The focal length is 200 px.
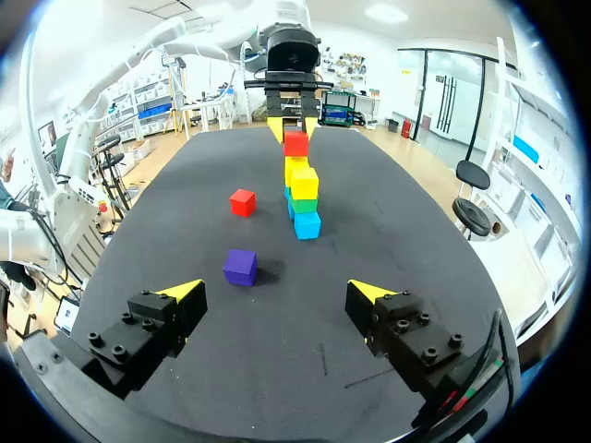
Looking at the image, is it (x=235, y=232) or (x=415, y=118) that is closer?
(x=235, y=232)

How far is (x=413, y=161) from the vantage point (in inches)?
98.54

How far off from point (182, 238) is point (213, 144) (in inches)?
16.36

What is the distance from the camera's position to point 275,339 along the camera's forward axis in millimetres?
165

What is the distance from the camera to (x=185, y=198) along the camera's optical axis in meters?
0.34

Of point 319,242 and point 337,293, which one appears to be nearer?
point 337,293

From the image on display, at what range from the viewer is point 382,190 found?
1.243 ft

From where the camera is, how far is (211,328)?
17.0 cm

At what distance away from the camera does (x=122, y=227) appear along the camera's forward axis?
27.7 centimetres

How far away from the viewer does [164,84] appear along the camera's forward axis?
293.4 cm

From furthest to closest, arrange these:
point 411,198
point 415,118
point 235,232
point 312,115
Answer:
point 415,118 > point 411,198 > point 235,232 > point 312,115

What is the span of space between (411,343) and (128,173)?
126.39 inches

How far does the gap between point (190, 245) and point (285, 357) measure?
0.638 ft

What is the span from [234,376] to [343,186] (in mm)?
367

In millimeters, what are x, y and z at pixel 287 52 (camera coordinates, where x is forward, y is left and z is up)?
(185, -7, 208)

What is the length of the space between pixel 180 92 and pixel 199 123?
1.02 metres

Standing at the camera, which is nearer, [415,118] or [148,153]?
[148,153]

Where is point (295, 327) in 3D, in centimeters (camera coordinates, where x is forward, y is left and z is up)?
(17.6, -1.3, -11.5)

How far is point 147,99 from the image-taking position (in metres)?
3.03

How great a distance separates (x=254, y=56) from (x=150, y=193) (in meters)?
0.35

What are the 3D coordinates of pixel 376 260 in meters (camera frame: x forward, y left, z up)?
(0.241, -0.128, -0.063)

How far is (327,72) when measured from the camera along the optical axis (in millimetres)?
3437

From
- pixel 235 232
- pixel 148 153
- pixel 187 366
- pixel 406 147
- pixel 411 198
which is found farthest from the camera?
pixel 406 147
